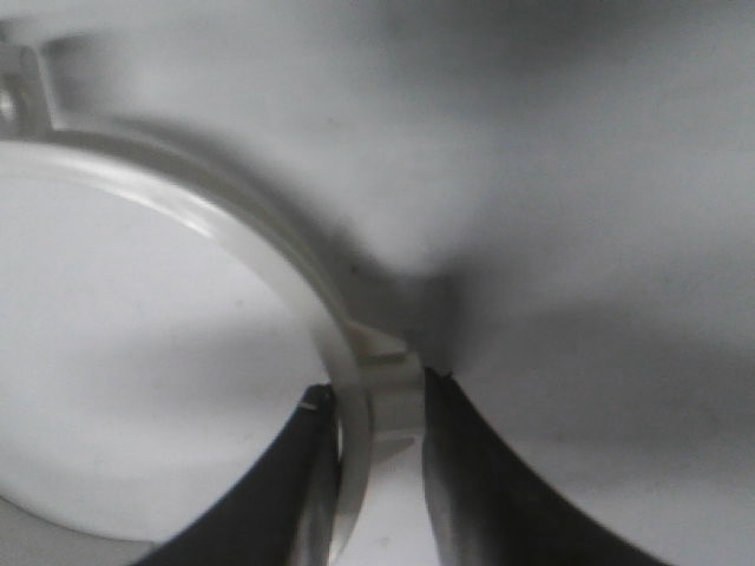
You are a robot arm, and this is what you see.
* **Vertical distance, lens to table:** 12 centimeters.
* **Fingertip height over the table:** 2 centimeters.
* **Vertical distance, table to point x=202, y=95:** 0 centimeters.
